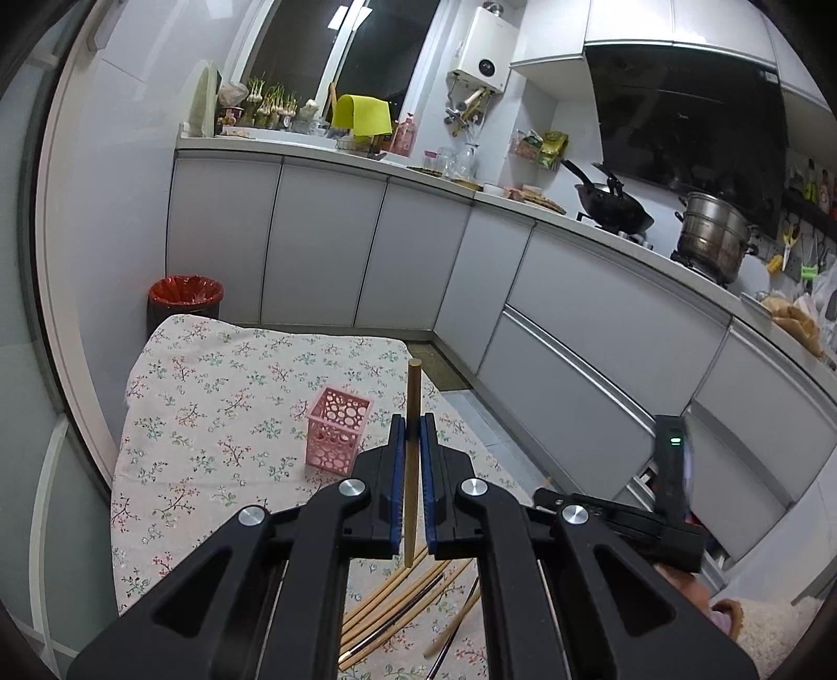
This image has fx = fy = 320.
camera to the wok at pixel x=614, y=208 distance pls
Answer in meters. 0.918
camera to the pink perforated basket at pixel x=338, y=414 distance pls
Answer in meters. 0.478
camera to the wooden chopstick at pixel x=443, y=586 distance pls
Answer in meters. 0.316
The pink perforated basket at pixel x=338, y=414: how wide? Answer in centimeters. 7.3
